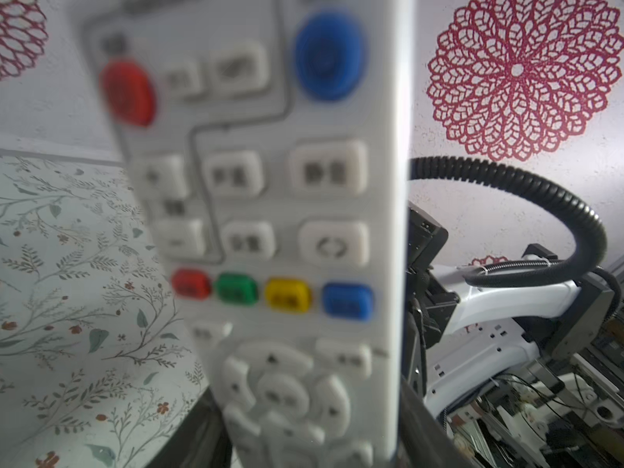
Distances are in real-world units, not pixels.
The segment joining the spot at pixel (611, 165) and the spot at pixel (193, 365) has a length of 98.5 cm.
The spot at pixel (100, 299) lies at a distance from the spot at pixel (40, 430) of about 15.9 cm.
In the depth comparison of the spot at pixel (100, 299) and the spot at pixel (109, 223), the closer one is the spot at pixel (100, 299).
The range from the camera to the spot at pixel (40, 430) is 24.1 cm.
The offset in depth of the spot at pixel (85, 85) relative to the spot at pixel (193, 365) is 11.2 cm.
